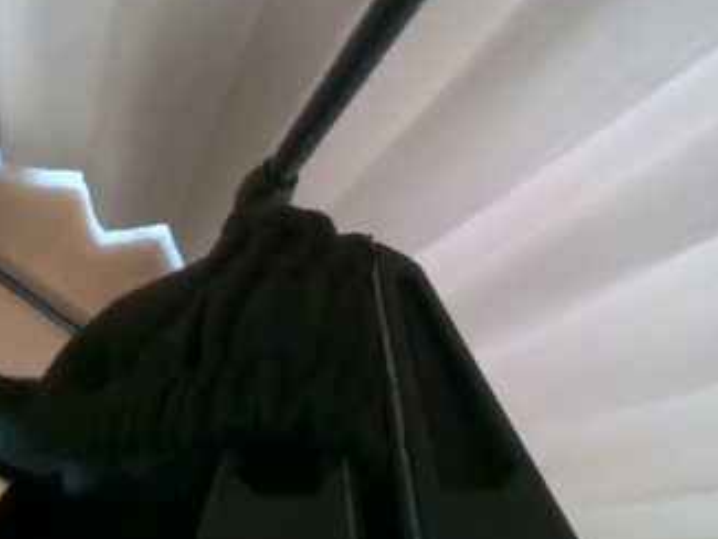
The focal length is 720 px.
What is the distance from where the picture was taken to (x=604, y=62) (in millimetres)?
605

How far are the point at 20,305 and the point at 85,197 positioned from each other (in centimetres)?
22.1

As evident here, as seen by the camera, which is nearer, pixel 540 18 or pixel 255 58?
pixel 540 18

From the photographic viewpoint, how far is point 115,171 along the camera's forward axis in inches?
45.40

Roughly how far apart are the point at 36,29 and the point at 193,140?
248 millimetres

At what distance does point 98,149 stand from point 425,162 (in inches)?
22.80

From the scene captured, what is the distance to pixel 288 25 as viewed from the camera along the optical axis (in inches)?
29.33

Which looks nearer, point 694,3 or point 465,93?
point 694,3

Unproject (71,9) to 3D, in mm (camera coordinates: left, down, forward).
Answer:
(353, -319, 858)

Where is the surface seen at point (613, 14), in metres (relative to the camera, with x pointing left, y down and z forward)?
(-0.192, -0.194, 0.569)

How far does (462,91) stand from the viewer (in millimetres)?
701

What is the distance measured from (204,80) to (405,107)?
10.70 inches

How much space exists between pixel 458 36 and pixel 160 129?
51.1 centimetres

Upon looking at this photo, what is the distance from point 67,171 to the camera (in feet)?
3.924

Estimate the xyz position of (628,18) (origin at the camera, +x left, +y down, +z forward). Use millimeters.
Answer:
(-202, -188, 564)

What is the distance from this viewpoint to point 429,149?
0.779 metres

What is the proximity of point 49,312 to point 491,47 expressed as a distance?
0.801 m

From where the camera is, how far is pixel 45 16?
0.886 metres

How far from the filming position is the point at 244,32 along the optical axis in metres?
0.779

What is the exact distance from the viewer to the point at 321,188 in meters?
0.932
